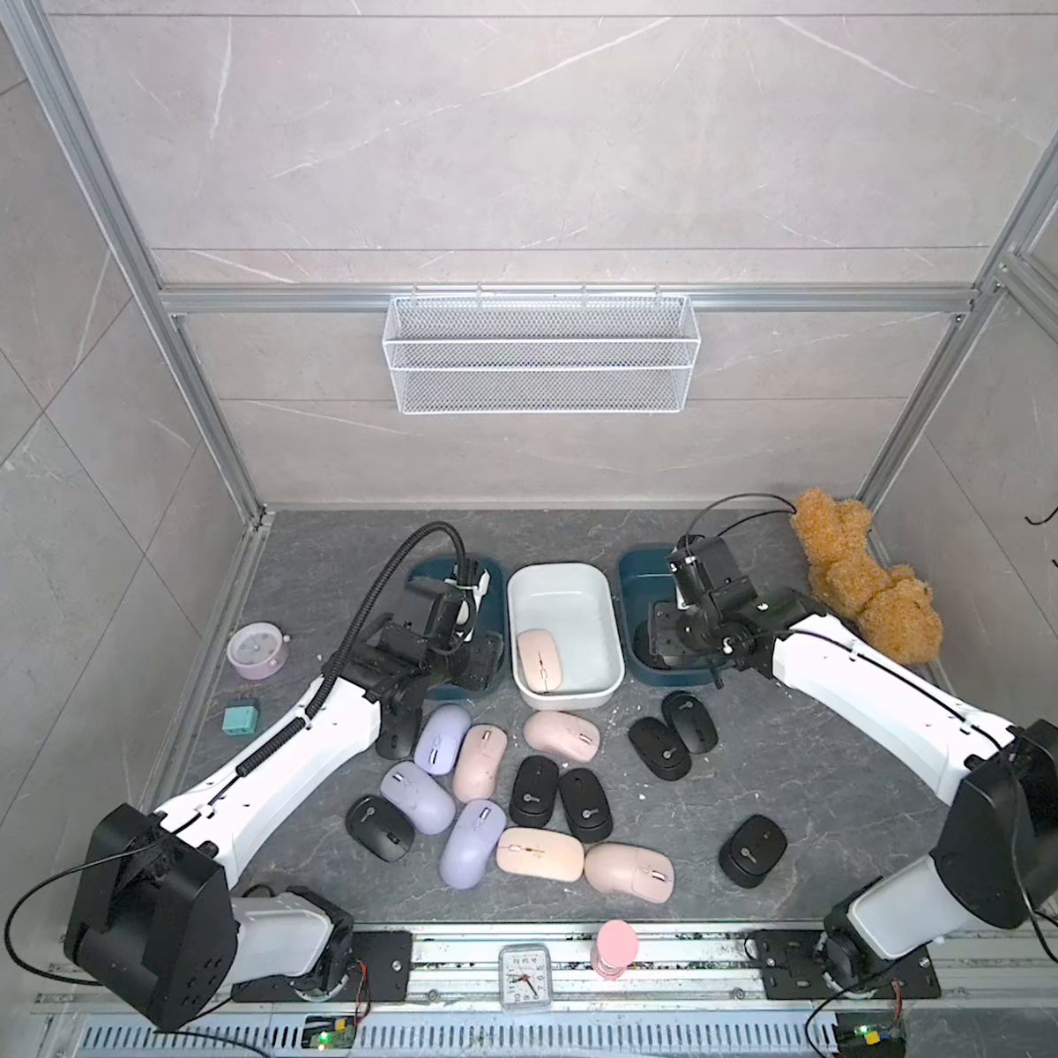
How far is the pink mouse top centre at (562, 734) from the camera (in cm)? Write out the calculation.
Real size ≈ 12.1 cm
Edges: (523, 718), (601, 749)
Apparent size = √((601 - 523)² + (749 - 718)²) = 84 px
Focal length ≈ 640 px
Distance = focal length · real size / apparent size = 640 · 12.1 / 84 = 92.2 cm
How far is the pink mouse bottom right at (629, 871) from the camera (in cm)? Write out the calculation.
Real size ≈ 11.0 cm
Edges: (585, 858), (673, 884)
Apparent size = √((673 - 585)² + (884 - 858)²) = 92 px
Distance = focal length · real size / apparent size = 640 · 11.0 / 92 = 76.5 cm
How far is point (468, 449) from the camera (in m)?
1.18
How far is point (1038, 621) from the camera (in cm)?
86.6
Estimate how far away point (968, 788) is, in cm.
43.5
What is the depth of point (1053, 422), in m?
0.85
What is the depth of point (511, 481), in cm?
122.6
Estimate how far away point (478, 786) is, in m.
0.87
